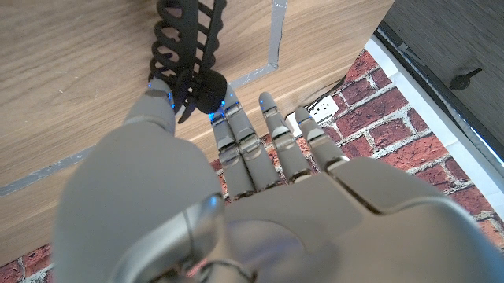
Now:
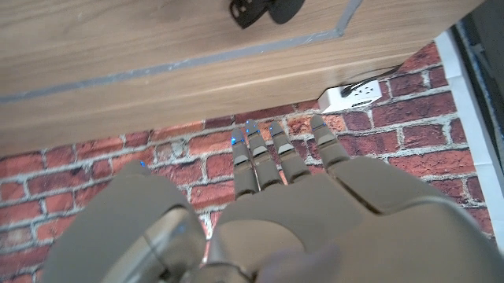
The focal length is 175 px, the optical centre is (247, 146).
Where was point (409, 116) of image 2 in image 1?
[370, 119]
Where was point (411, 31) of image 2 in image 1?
[340, 48]
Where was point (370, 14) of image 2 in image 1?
[296, 43]
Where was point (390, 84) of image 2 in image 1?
[343, 95]
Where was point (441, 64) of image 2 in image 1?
[379, 67]
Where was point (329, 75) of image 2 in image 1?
[284, 103]
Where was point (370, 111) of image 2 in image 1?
[334, 123]
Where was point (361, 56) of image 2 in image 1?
[305, 79]
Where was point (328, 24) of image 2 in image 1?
[260, 61]
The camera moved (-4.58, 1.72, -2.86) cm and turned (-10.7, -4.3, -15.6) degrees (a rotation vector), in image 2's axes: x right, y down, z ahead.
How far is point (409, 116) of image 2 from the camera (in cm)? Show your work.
Match in image 1: (370, 119)
Lens distortion: small
Corrected for the turn = (370, 119) rotated by (10.7, 4.3, 15.6) degrees = (403, 122)
Parallax in x = 403 - 409 = -6 px, too small to triangulate
Estimated depth ≈ 49.2 cm
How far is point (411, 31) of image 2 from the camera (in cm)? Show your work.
Match in image 1: (340, 48)
Lens distortion: small, but non-square pixels can throw off triangulation
Estimated depth ≈ 30.2 cm
